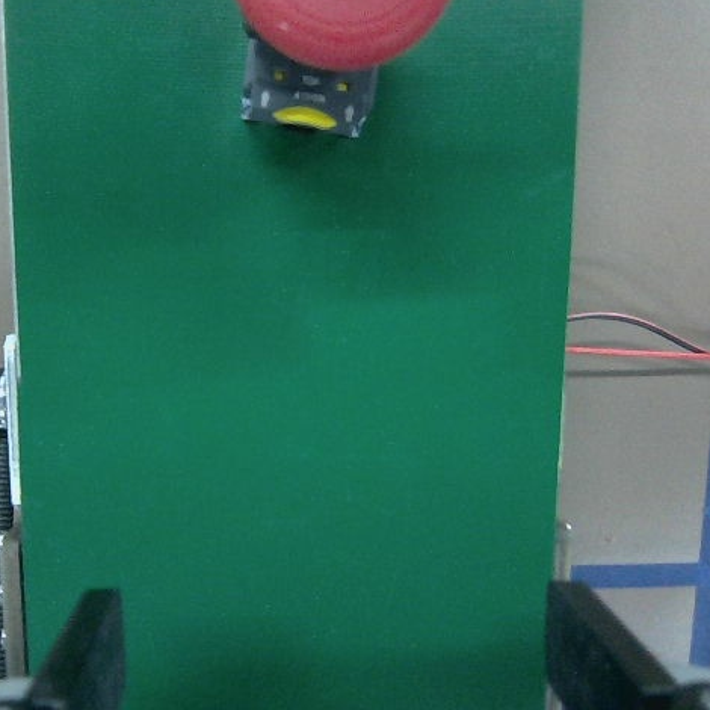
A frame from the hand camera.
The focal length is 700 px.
State the distance between the gripper fingertips and the yellow button @ 307,117.
Options: 0.21 m | 0.06 m | 0.11 m
0.11 m
